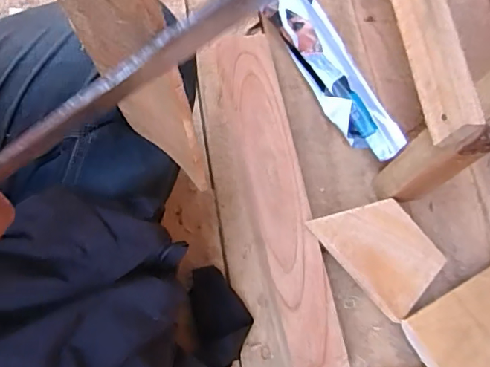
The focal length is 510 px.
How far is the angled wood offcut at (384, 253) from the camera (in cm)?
54.6
